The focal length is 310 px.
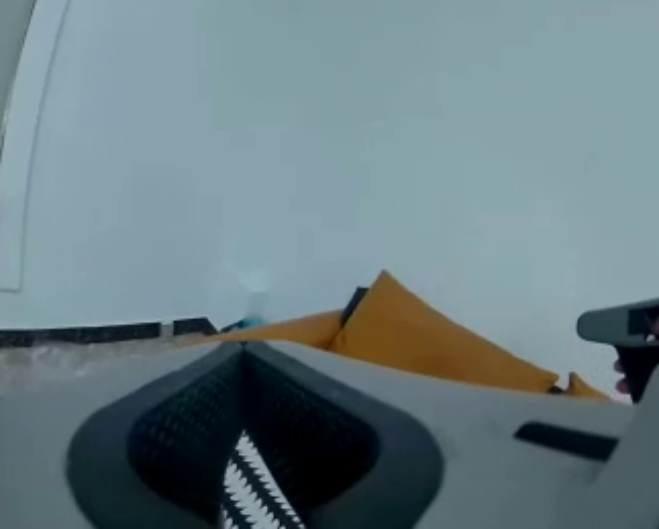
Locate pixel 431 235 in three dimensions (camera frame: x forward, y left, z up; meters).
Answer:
(0.970, -0.313, 0.080)

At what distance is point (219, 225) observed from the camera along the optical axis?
50.61 inches

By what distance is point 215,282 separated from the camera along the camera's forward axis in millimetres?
1422

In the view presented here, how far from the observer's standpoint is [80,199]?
2.633 feet

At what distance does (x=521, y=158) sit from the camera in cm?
80.4

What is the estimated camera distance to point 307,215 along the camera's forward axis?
1207 millimetres

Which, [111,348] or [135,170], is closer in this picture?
[135,170]

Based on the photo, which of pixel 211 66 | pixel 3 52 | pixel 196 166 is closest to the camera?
pixel 3 52

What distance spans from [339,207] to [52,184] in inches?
40.01

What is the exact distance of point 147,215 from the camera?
1.019 metres

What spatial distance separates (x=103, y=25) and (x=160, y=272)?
984 millimetres

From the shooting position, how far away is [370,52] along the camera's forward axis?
987 mm

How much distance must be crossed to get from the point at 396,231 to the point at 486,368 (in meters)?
0.481

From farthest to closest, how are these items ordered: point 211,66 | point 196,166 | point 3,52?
point 196,166 → point 211,66 → point 3,52

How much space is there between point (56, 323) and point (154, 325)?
0.439m

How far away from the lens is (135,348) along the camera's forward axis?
47.40 inches

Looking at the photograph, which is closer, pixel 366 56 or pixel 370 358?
pixel 370 358

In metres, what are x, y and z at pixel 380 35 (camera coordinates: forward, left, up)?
(0.957, -0.235, 0.806)

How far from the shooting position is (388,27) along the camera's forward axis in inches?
36.84

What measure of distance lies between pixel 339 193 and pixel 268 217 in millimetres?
359

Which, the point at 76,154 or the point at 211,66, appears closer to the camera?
the point at 76,154

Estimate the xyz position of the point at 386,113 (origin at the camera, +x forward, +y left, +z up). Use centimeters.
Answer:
(99.4, -21.6, 50.0)

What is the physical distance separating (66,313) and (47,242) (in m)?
0.327
